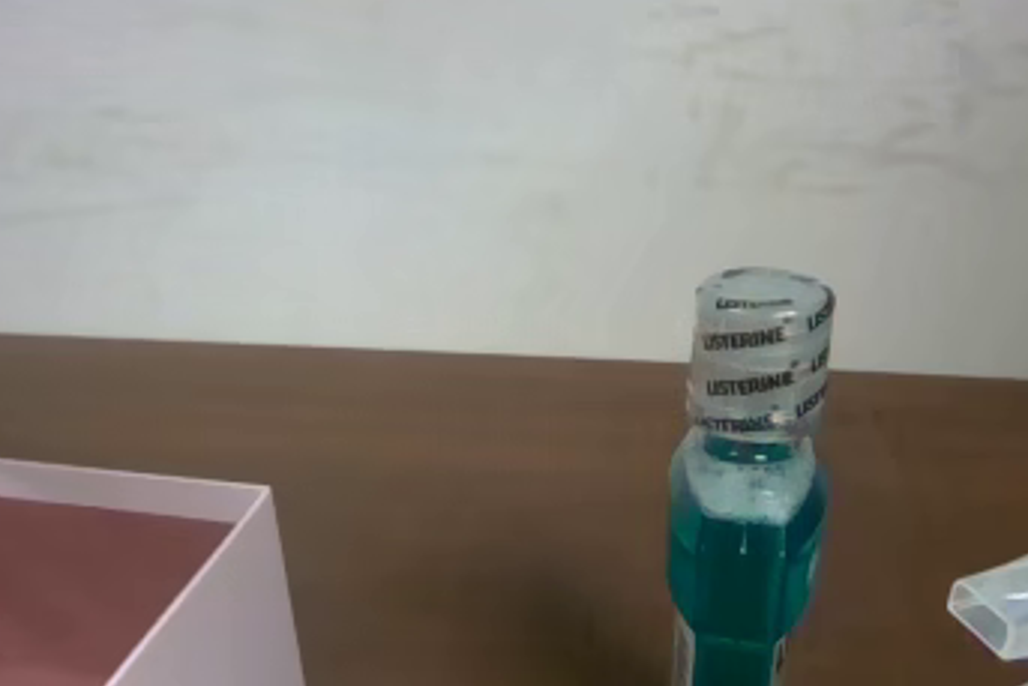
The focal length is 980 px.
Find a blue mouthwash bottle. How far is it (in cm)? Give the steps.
Location: (744, 471)
Endpoints: (670, 584), (808, 591)
Apparent span = sqrt((808 - 670)^2 + (591 - 584)^2) = 138 px
Physical span: about 3.2 cm
Distance = focal length * physical span / apparent span = 980 * 3.2 / 138 = 22.7 cm
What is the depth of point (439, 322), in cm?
62.6
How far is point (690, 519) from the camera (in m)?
0.223
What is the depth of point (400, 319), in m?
0.628
